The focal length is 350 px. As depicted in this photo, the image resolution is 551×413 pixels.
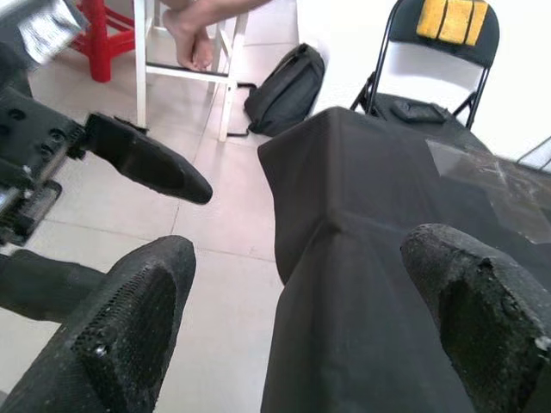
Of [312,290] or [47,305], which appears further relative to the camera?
[312,290]

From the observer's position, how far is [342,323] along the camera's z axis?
0.679 ft

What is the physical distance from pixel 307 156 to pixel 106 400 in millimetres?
325

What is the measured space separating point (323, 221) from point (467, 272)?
19.3 centimetres

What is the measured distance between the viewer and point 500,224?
331 millimetres

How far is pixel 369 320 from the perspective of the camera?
0.701 ft

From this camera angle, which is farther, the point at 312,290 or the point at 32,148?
the point at 312,290

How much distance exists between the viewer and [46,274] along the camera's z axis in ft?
0.43

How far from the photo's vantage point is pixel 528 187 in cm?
39.9

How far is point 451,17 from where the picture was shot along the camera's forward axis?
1.16 meters

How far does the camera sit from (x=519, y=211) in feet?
1.17

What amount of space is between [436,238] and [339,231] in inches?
6.72

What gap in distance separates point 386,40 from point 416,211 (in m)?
1.08

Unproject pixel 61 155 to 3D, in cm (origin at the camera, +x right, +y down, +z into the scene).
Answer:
(-9.9, -2.2, 16.0)

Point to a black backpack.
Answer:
[281,89]

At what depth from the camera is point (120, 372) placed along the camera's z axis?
0.06m

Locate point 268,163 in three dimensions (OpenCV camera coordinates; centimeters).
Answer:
(-0.9, -5.3, 45.7)

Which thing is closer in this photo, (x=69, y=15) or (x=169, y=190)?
(x=69, y=15)
